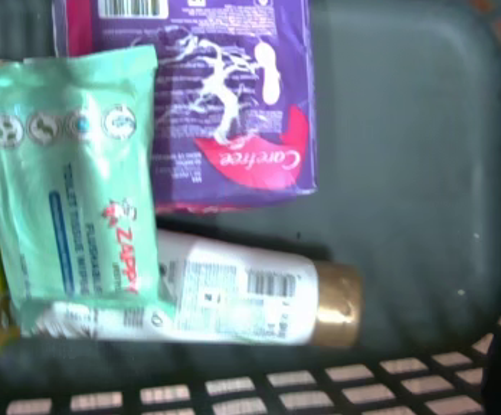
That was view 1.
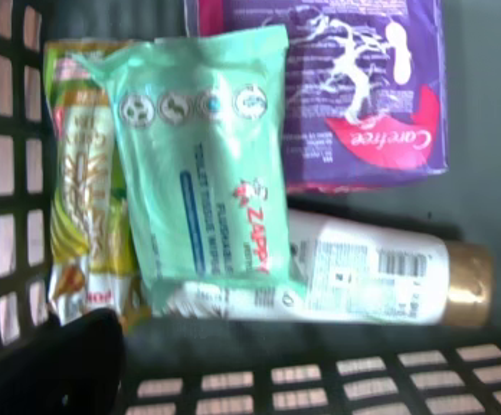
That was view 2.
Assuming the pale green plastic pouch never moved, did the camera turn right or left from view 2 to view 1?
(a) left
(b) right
b

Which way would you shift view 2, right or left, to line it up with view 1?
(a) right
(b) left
b

